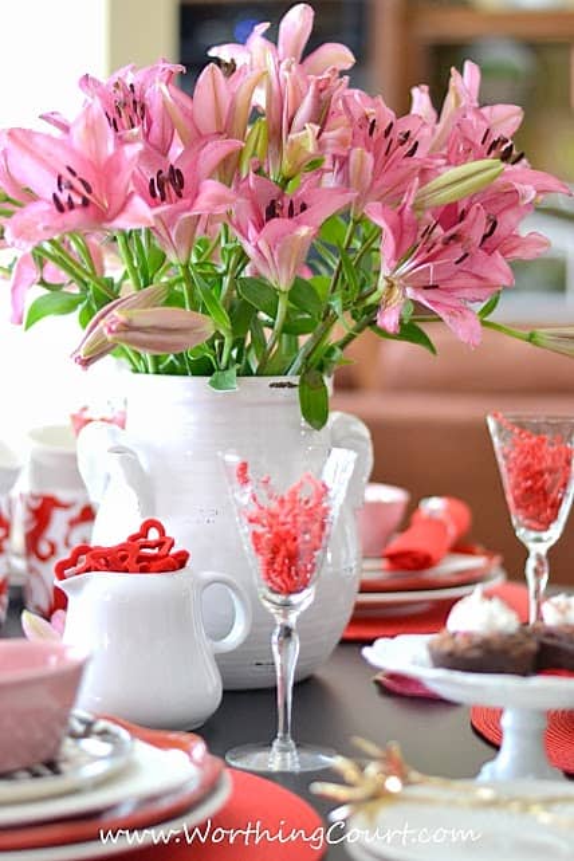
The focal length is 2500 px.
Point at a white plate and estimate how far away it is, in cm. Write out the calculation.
Pixel: (423, 594)
Edges: (356, 604), (504, 578)
Apparent size = √((504 - 356)² + (604 - 578)²) = 150 px
True size ≈ 16.2 cm
Distance = focal length × true size / apparent size = 2500 × 16.2 / 150 = 270.0 cm
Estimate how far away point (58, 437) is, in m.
2.754
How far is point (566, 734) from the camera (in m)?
2.222
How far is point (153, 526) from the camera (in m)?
2.289
